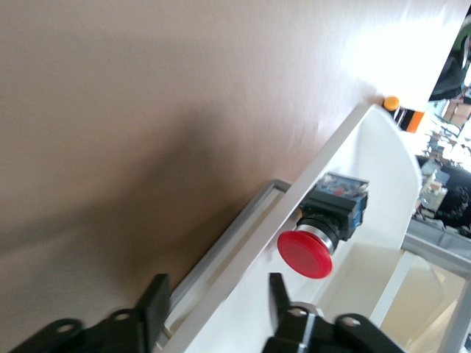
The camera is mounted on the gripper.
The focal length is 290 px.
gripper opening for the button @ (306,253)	4.2 centimetres
